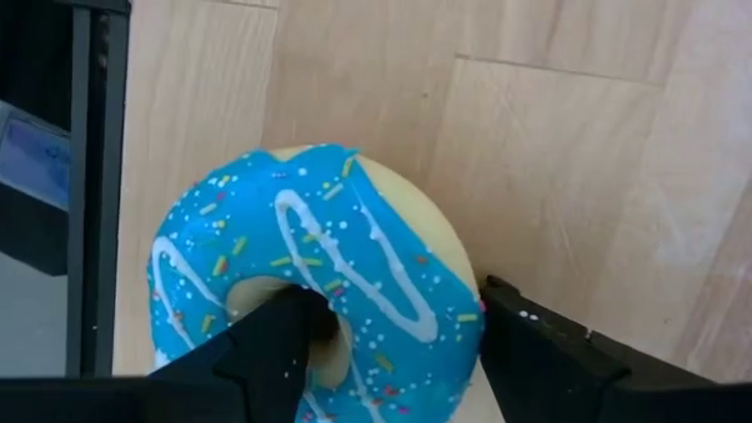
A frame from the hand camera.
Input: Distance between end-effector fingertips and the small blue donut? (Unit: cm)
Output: The small blue donut is located 4.3 centimeters from the end effector's fingertips.
